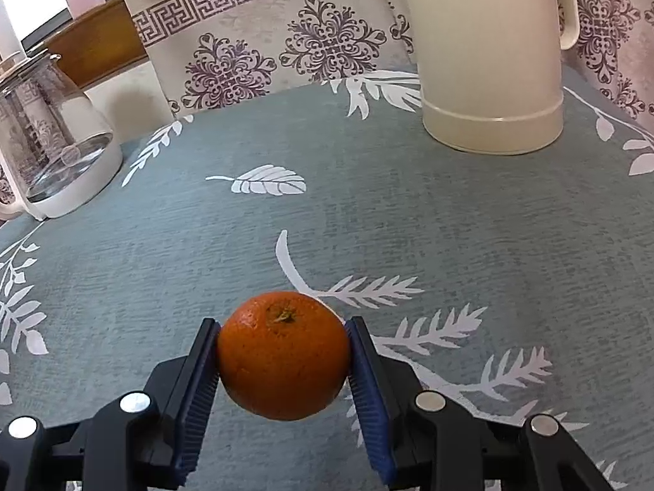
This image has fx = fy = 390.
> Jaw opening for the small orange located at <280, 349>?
3.7 cm
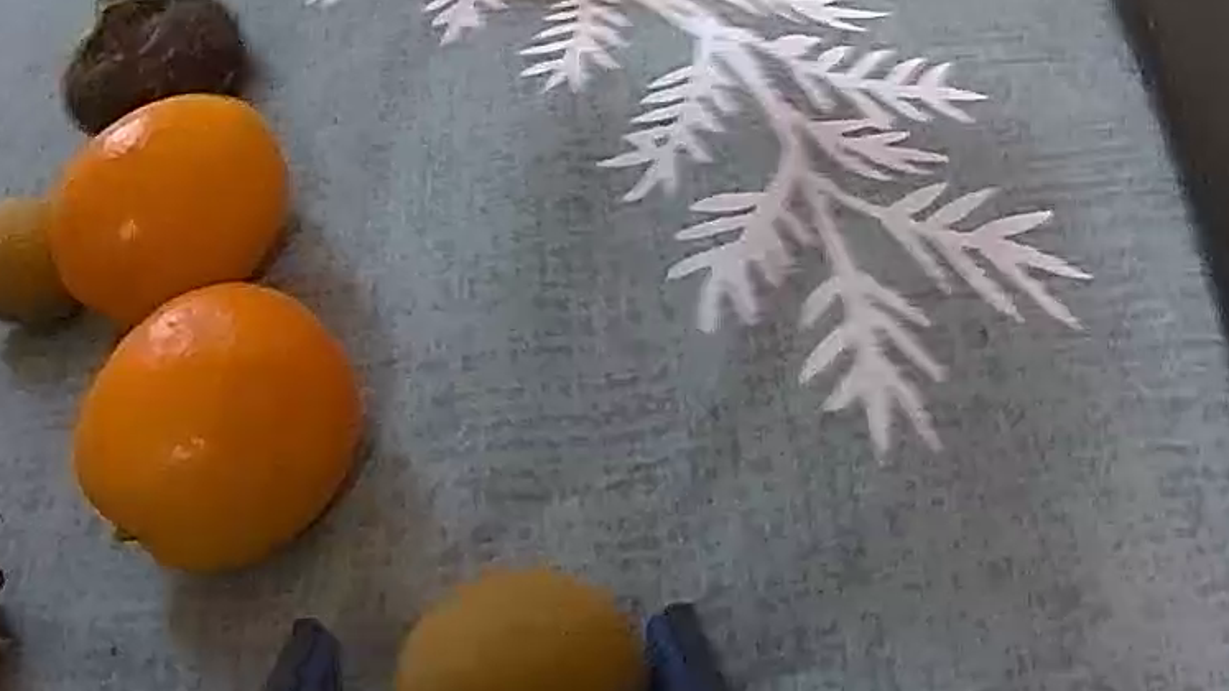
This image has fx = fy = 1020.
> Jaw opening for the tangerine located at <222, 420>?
3.6 cm
